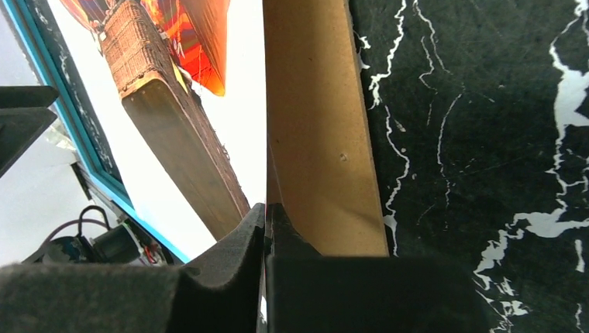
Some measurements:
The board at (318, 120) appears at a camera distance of 14 centimeters.
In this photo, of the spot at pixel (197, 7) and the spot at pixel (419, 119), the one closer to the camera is the spot at pixel (419, 119).
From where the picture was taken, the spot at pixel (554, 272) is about 11 centimeters away.
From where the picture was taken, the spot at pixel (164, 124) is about 22 centimeters away.
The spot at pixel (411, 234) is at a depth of 14 centimeters.
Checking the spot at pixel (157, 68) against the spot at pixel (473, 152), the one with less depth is the spot at pixel (473, 152).
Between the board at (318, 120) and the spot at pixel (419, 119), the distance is 4 centimeters.
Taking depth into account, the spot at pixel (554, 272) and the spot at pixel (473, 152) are 5 centimeters apart.
